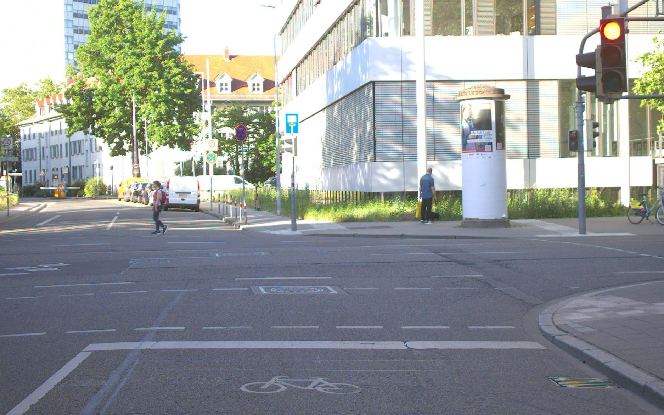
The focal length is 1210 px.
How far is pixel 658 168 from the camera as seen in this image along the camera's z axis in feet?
158

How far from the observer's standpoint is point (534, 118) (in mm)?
47619

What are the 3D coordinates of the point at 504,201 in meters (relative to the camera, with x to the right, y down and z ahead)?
(5.12, -0.17, 36.10)

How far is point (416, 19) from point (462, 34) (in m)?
2.08

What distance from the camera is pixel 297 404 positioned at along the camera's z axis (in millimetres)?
8514

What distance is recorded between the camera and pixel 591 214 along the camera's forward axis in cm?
4027

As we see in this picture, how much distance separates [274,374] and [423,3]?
38.8 m

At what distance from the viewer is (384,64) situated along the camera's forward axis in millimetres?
46859

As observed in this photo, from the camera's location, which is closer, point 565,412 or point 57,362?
point 565,412

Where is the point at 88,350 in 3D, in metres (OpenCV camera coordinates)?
(-2.27, 1.33, 11.34)

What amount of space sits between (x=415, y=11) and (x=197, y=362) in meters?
42.7

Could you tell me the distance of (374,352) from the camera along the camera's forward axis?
1123 cm

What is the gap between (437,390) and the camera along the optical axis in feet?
30.3

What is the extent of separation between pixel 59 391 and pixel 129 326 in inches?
154

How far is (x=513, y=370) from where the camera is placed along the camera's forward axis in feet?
33.6

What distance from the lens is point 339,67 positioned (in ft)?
204

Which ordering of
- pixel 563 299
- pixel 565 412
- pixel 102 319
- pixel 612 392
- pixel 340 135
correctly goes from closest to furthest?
pixel 565 412 → pixel 612 392 → pixel 102 319 → pixel 563 299 → pixel 340 135

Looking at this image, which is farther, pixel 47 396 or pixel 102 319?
pixel 102 319

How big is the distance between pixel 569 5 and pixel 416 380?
40158 millimetres

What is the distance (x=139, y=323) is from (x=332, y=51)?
54516mm

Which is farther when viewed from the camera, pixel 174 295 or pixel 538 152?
pixel 538 152

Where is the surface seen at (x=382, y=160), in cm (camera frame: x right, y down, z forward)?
(198, -185, 4753)

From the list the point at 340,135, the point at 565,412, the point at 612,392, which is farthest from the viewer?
the point at 340,135
